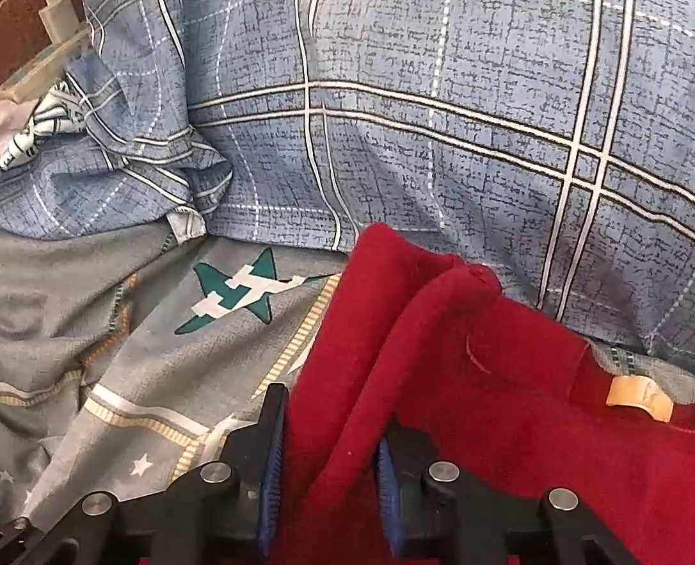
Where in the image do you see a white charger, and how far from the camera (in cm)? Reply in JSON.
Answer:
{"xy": [59, 20], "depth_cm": 27.9}

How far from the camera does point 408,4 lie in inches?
6.12

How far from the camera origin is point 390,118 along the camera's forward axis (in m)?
0.18

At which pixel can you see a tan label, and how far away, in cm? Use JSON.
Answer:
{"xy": [637, 397], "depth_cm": 15.6}

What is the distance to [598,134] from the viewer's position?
138mm

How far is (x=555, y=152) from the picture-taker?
0.498ft

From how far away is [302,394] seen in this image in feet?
0.32

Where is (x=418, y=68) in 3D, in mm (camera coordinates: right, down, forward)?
(36, -103, 168)

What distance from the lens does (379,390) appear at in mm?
95

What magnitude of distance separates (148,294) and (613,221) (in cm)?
30.3

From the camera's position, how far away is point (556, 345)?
0.18m

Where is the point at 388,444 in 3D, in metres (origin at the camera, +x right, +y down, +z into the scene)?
(0.010, 0.038, 0.088)

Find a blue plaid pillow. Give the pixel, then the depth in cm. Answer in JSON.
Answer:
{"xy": [445, 65], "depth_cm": 16.2}

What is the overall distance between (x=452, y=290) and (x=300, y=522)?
0.257 ft

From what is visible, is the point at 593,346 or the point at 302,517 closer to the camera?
the point at 302,517

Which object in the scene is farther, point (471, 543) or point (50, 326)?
point (50, 326)

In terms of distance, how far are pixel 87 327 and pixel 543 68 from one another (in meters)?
0.32

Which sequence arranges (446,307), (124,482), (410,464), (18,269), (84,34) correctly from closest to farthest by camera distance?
(410,464)
(446,307)
(124,482)
(18,269)
(84,34)

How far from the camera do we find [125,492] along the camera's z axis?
0.17m

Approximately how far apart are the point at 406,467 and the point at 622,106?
0.530 ft
